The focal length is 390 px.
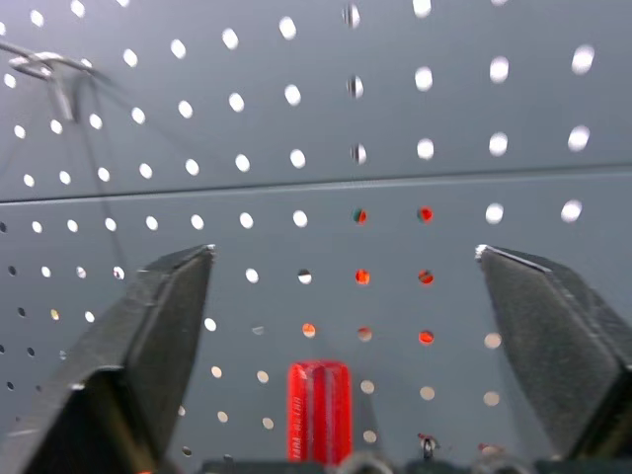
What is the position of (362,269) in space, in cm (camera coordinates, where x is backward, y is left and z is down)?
(-15.7, -1.9, 1.2)

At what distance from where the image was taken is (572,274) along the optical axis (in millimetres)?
79

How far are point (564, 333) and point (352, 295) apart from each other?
95 mm

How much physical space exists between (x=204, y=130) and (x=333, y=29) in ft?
0.214

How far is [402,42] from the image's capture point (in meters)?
0.136

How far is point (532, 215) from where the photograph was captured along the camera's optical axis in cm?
13.7

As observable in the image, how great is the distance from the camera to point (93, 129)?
0.582ft

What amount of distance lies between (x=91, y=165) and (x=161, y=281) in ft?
0.441

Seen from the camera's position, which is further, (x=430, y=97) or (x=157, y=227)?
(x=157, y=227)

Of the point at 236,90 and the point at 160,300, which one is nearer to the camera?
the point at 160,300

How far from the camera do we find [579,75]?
125 millimetres

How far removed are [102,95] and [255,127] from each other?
7.4 centimetres

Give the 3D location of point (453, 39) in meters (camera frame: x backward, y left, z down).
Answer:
(-0.132, -0.047, -0.067)

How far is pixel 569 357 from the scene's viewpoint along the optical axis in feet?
0.228

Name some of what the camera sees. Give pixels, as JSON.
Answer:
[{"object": "red handle", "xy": [318, 412]}]

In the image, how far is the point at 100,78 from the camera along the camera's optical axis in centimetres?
17.1

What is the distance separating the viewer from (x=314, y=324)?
0.553ft

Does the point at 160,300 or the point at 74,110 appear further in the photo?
the point at 74,110
